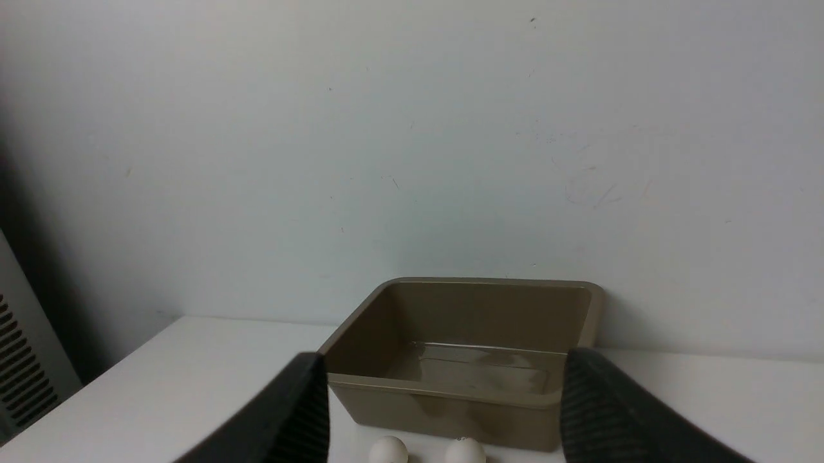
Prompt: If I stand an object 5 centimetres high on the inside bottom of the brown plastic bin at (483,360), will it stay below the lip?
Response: Yes.

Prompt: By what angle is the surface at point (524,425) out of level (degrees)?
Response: Approx. 74 degrees.

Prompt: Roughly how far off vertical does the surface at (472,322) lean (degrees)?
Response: Approx. 6 degrees.

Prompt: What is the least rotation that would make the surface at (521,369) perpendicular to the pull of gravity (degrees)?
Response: Approx. 1 degree.

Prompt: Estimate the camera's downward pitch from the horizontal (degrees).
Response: Approx. 20 degrees.

